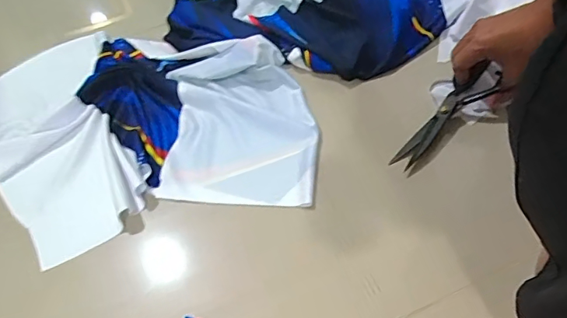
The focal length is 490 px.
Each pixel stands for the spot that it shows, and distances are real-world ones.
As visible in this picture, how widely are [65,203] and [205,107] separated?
0.726 ft

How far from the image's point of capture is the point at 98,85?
71.5 cm

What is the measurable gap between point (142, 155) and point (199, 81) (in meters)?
0.145

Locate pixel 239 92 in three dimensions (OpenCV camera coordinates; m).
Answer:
(-0.064, -0.098, 0.715)

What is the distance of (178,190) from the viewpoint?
2.043 feet

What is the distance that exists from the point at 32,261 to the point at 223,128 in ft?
0.928

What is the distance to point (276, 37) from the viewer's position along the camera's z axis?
0.733m

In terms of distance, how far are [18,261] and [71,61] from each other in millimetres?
331

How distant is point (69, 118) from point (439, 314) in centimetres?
55.4

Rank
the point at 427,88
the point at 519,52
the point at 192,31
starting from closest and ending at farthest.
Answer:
1. the point at 519,52
2. the point at 427,88
3. the point at 192,31

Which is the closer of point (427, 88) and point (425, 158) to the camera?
point (425, 158)

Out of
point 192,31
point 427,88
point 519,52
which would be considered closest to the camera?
point 519,52

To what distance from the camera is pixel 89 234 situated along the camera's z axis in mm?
617

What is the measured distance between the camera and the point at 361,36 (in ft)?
2.276

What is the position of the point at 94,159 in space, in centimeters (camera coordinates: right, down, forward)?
(-26.1, 0.0, 68.9)

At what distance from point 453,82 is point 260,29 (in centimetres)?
29.4

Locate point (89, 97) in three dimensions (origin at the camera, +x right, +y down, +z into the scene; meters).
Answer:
(-0.276, -0.088, 0.712)

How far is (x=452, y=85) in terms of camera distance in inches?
26.03

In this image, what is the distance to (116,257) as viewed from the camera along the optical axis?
60.5 cm

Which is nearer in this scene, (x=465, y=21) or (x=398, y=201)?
(x=398, y=201)

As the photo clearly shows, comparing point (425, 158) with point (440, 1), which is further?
point (440, 1)

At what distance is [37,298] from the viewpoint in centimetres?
58.6

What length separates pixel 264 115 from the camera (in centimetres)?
67.7
